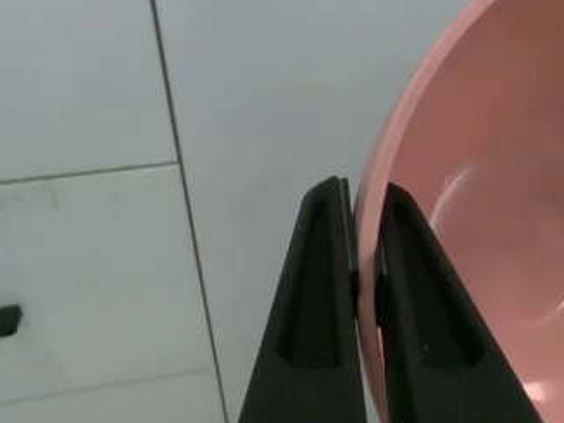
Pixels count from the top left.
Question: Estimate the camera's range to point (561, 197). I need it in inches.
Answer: 6.3

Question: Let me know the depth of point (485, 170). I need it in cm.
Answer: 15.4

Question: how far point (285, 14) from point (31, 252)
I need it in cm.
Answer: 23.2

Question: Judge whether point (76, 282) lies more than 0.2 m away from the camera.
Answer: yep

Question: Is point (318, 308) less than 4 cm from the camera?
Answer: nope

